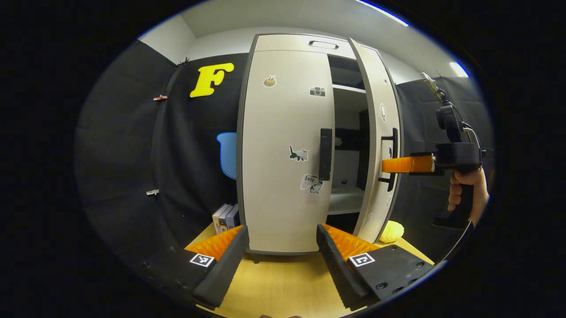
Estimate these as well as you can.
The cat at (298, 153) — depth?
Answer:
The distance from the camera to the cat at (298, 153) is 378 mm.
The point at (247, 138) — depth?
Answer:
The distance from the camera to the point at (247, 138) is 374 mm.
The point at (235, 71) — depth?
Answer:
The distance from the camera to the point at (235, 71) is 724 mm.
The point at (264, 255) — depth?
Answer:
The distance from the camera to the point at (264, 255) is 521 mm.
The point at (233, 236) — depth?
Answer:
The distance from the camera to the point at (233, 236) is 119 mm.
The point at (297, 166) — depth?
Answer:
The distance from the camera to the point at (297, 166) is 381 mm.
